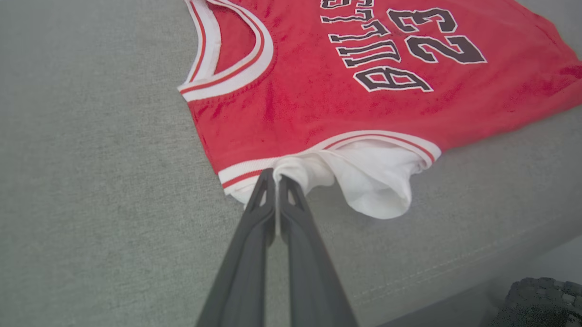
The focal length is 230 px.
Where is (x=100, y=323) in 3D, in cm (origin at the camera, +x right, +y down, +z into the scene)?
(-11.9, 10.1, 14.0)

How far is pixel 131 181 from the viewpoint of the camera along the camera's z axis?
16.9 cm

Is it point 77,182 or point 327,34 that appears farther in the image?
point 327,34

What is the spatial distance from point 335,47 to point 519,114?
0.190 m

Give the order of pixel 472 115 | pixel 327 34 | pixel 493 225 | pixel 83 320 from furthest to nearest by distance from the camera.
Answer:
1. pixel 327 34
2. pixel 472 115
3. pixel 493 225
4. pixel 83 320

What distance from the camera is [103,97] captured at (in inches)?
7.75

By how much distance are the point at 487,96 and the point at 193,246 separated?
0.955 feet

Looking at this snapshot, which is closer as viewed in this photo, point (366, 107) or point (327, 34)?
point (366, 107)

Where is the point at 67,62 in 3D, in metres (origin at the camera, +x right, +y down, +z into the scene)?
(-0.223, -0.101, 0.218)

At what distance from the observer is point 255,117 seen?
19.3 cm

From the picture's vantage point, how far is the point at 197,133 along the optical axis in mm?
187

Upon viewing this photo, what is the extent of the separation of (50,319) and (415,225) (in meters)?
0.255

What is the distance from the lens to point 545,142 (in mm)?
215

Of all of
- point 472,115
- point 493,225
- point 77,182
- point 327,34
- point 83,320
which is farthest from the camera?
point 327,34

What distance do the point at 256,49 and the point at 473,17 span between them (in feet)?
0.888

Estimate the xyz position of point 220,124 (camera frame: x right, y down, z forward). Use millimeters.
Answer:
(-58, -33, 191)

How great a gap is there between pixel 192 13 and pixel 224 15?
3.9cm

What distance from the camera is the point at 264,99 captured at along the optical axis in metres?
0.202

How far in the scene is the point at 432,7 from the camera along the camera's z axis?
27.8cm

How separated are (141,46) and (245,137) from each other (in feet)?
0.517

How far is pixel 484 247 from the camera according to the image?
183mm

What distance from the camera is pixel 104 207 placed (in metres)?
0.161

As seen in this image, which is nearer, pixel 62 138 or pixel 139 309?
pixel 139 309
